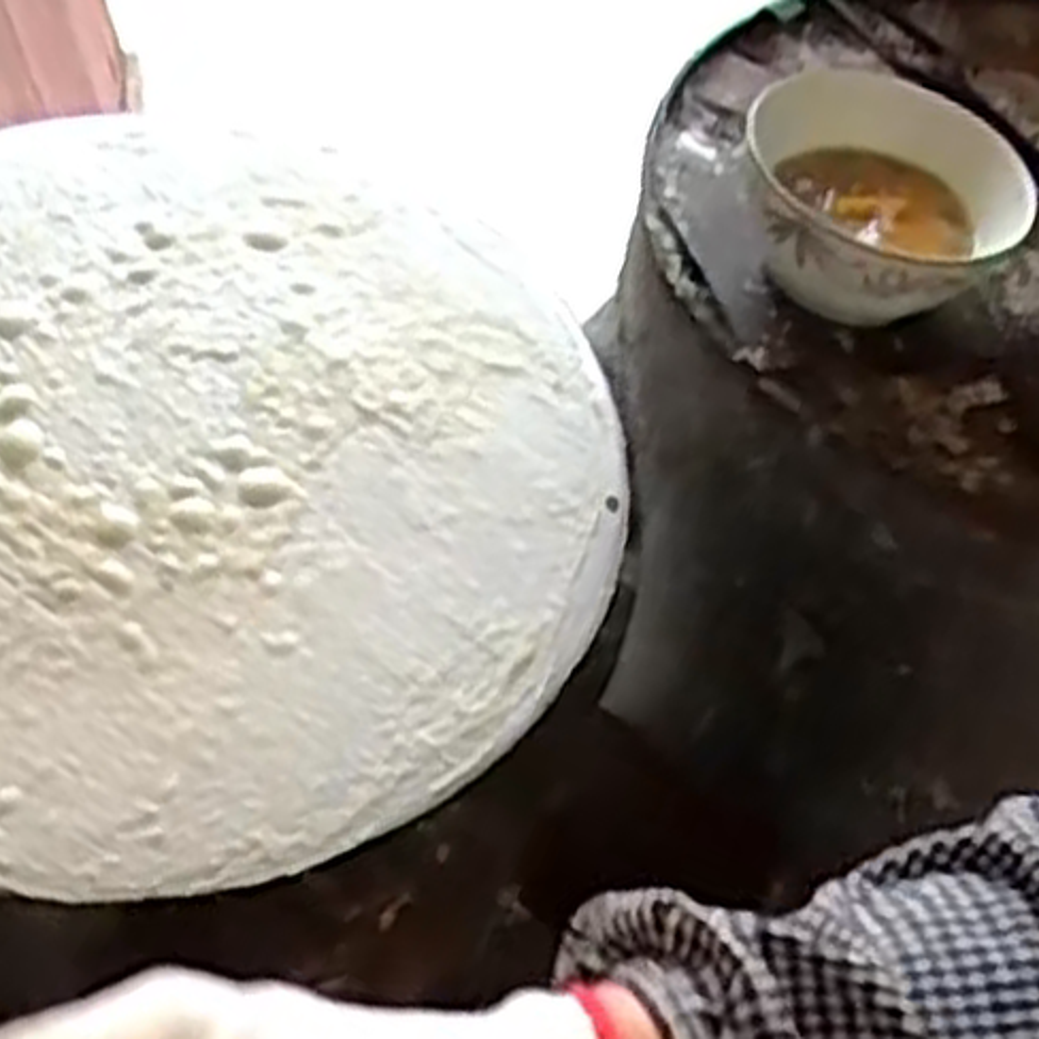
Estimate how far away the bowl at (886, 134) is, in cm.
73.4
